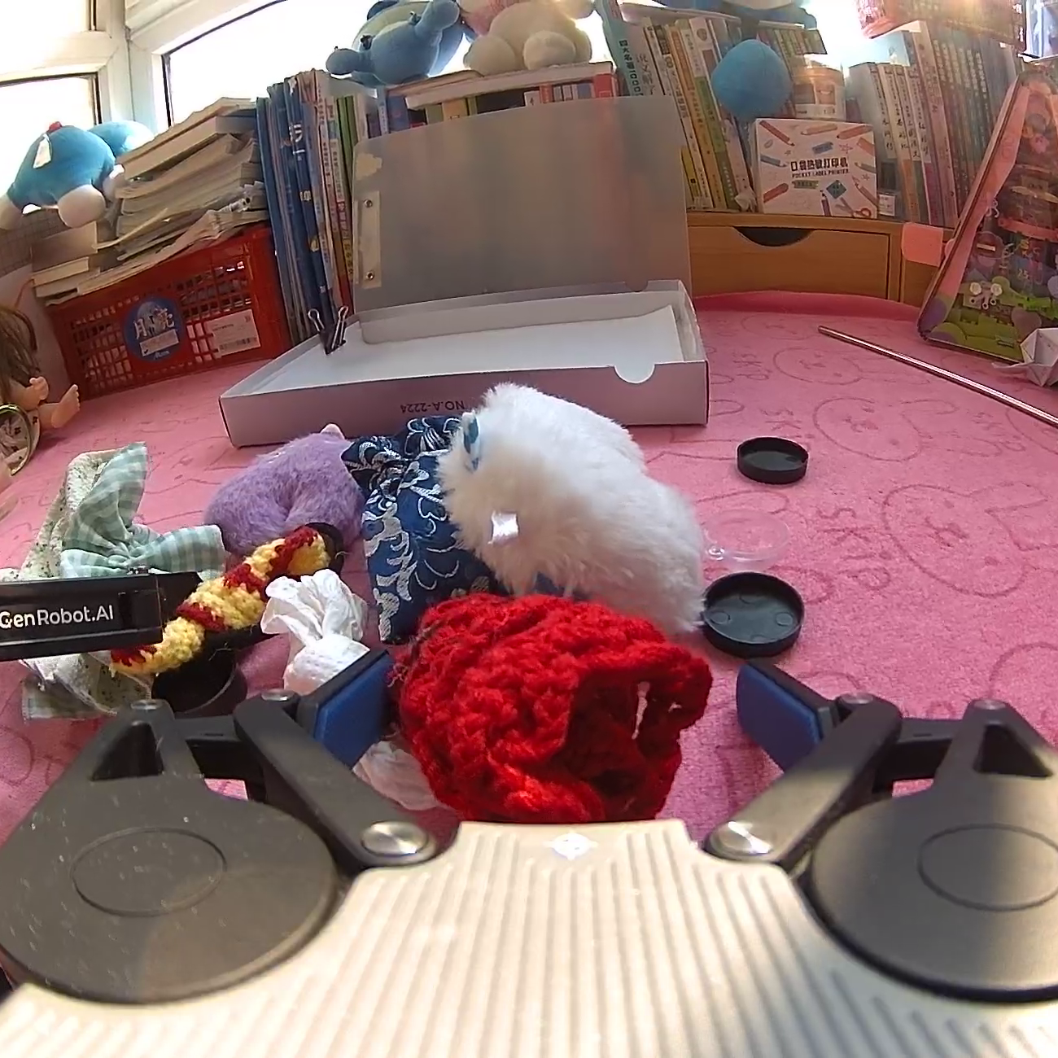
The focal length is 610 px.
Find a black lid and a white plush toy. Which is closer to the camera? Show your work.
Black lid: at (753, 615), depth ~ 18.1 cm
White plush toy: at (549, 490), depth ~ 15.0 cm
Comparison: 15.0 < 18.1
Closer: white plush toy
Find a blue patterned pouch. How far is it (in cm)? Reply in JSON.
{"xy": [418, 563], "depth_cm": 17.5}
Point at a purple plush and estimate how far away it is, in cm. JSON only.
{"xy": [301, 483], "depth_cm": 22.6}
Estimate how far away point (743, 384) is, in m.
0.35
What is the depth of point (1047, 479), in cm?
23.4
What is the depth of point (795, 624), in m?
0.18
